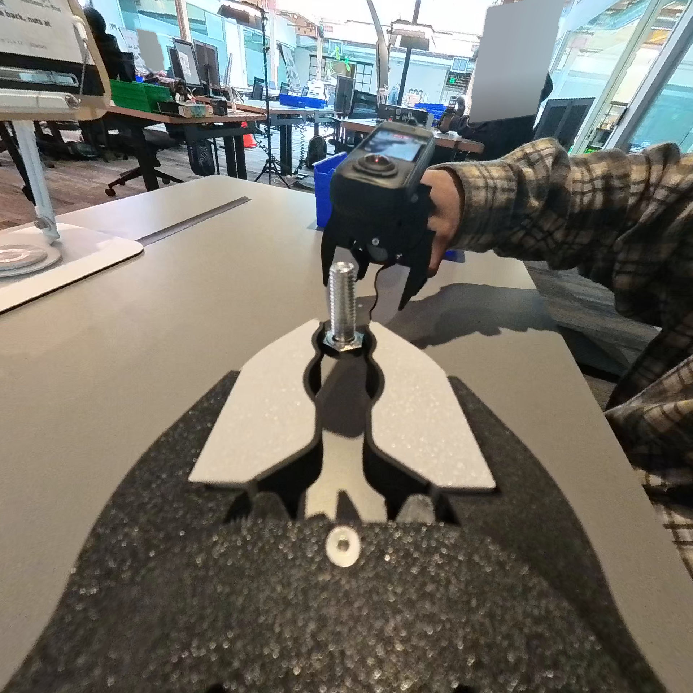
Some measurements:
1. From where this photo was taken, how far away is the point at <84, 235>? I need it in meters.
I'd estimate 0.408 m.
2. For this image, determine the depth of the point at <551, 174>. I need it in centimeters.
That's 28.3 cm.
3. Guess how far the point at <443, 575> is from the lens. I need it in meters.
0.046 m.
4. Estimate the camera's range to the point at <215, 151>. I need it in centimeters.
Maybe 332.5 cm.
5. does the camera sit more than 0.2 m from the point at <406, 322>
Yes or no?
Yes
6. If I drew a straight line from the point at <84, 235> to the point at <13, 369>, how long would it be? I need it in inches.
That's roughly 10.6 in.
